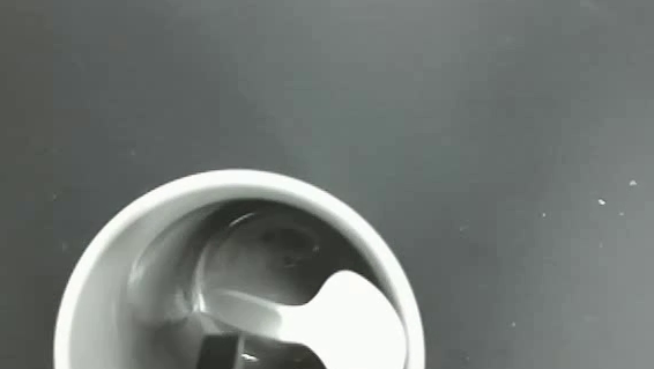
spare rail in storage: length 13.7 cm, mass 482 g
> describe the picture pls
A white round container, cut off by the bottom edge of the frame, sits on a dark grey surface with a white spoon-like utensil and a small black item inside it.
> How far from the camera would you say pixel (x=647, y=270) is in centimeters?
It's roughly 31.6 cm from the lens.
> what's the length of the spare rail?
13.7 cm
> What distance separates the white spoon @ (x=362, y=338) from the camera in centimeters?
Roughly 19.9 cm.
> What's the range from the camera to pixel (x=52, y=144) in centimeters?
I'd estimate 31.9 cm.
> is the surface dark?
Yes, the surface is dark grey.
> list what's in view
A white round container, a white spoon-like utensil, a small black object and a dark grey surface.
